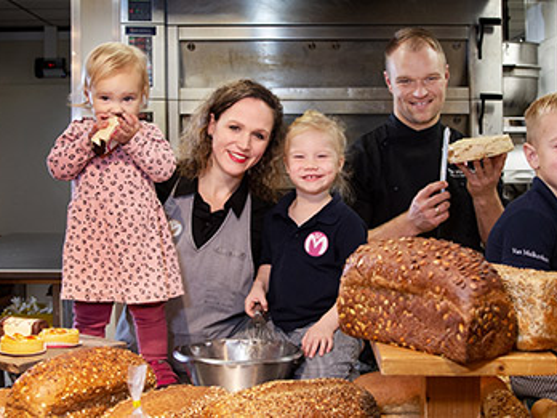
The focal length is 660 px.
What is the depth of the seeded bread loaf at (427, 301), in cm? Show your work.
Endpoints: (340, 276), (516, 320)
True span ~ 27.7 cm
Span in the image = sqrt((516 - 340)**2 + (320 - 276)**2) = 181 px
Distance = focal length * true span / span in the image = 660 * 27.7 / 181 = 101.0 cm
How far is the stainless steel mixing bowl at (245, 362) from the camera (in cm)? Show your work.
Endpoints: (172, 356), (301, 356)
True span ~ 27.8 cm
Span in the image = 301 - 172 = 129 px
Distance = focal length * true span / span in the image = 660 * 27.8 / 129 = 142.2 cm
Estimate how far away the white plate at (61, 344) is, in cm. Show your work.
Endpoints: (45, 345), (81, 344)
True span ~ 8.1 cm
Span in the image = sqrt((81 - 45)**2 + (345 - 344)**2) = 36 px
Distance = focal length * true span / span in the image = 660 * 8.1 / 36 = 148.5 cm
